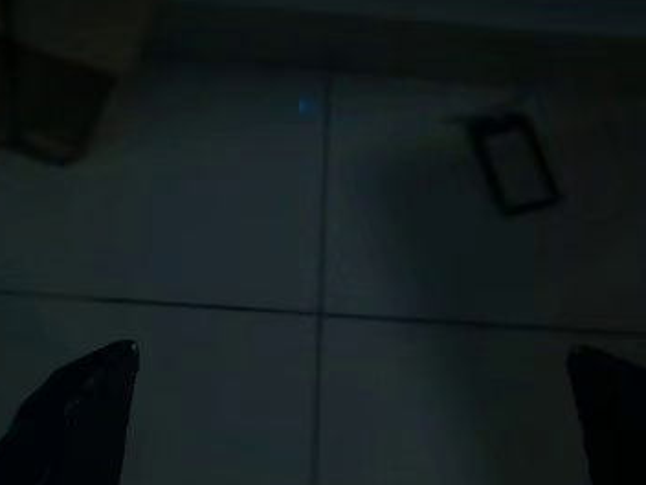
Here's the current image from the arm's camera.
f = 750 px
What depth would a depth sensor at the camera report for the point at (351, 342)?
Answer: 695 mm
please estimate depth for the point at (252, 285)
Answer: 701 mm
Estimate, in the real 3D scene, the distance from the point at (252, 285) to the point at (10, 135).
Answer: 270 mm
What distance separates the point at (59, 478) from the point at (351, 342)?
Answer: 627 mm
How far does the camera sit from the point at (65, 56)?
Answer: 593 mm
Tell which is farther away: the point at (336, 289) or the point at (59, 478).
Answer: the point at (336, 289)
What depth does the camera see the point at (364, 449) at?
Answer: 663 mm
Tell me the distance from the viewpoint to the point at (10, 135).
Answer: 705 mm
